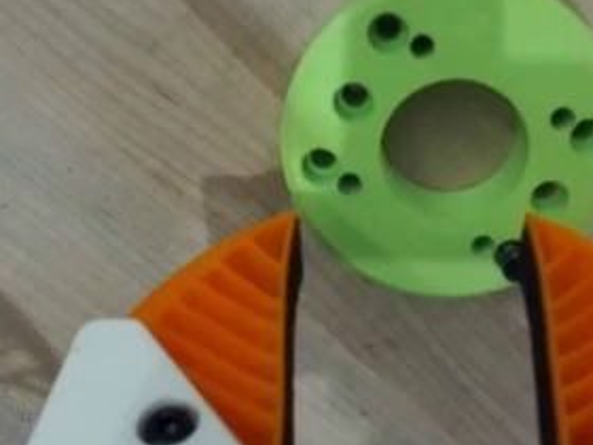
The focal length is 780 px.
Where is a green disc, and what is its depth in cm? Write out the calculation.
Location: (447, 22)
Endpoints: (335, 249), (573, 11)
Apparent size = √((573 − 335)² + (249 − 11)²) = 337 px
Physical size ≈ 8.5 cm
Distance = focal length × physical size ÷ apparent size = 780 × 8.5 ÷ 337 = 19.7 cm
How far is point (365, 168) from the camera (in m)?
0.20
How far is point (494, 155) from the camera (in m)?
0.22
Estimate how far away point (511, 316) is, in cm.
24.2
